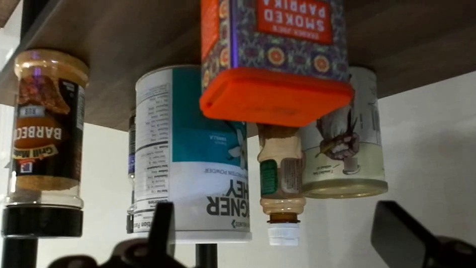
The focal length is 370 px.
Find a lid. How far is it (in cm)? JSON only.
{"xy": [276, 97], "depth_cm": 16.3}
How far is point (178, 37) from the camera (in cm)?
25.9
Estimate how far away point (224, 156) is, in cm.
28.8
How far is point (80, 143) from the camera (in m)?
0.283
